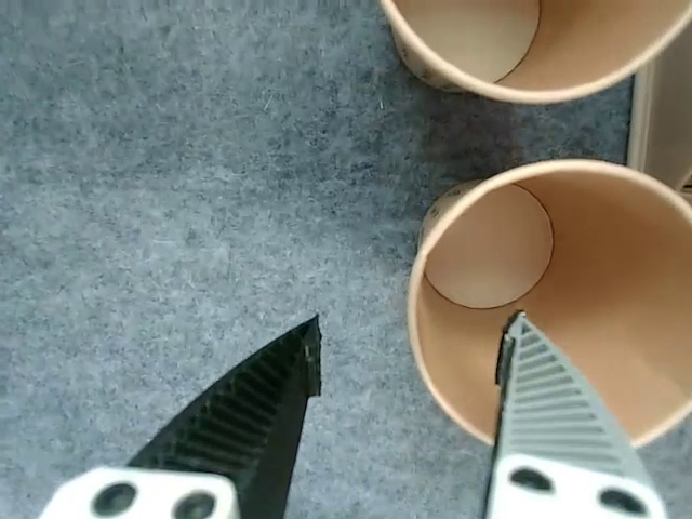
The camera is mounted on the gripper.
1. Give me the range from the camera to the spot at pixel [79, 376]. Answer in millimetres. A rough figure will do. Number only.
223
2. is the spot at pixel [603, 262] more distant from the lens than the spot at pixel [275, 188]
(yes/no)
no
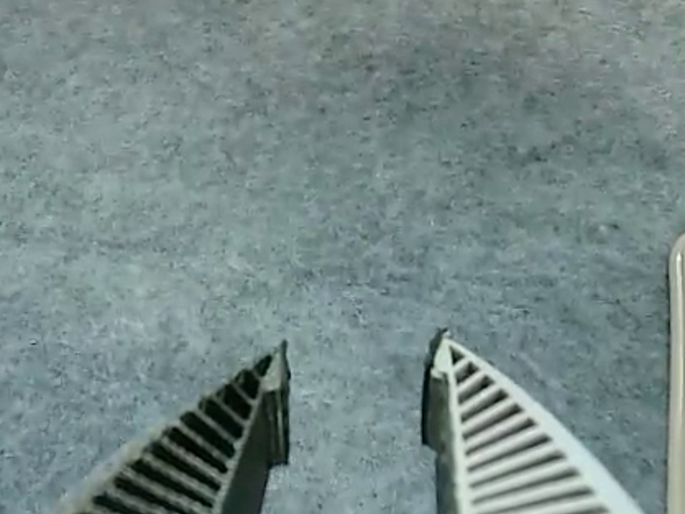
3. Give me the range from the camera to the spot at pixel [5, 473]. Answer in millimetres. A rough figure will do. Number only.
215
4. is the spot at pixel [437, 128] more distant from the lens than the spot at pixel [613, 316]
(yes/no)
yes
